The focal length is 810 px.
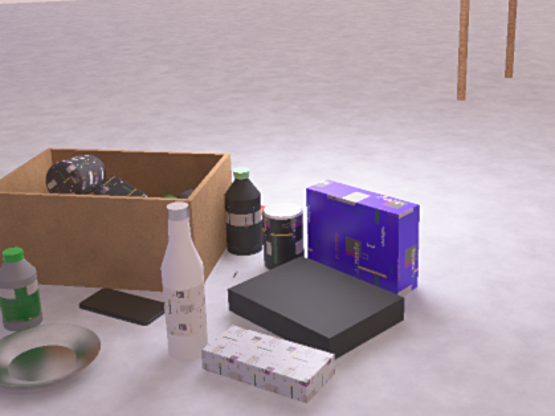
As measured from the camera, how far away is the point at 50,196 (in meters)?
1.377

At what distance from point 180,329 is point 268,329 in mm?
153

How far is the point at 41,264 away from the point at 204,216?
299 mm

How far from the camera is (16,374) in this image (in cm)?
117.2

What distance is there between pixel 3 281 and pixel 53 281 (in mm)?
178

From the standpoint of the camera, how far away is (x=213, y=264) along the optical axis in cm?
148.2

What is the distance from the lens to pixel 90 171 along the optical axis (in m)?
1.477

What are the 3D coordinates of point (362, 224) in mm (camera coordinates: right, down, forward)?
(141, 27, 1353)

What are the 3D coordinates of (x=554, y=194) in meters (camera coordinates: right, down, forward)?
(0.608, -0.031, 1.772)

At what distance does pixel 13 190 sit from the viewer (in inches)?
58.93

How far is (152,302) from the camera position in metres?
1.349

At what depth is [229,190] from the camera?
1504 mm

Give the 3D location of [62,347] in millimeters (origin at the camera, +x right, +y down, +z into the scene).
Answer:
(-323, 210, 1235)

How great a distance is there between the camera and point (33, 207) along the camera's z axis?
1391 millimetres

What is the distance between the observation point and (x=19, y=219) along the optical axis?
4.611ft

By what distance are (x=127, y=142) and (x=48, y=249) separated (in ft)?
2.876
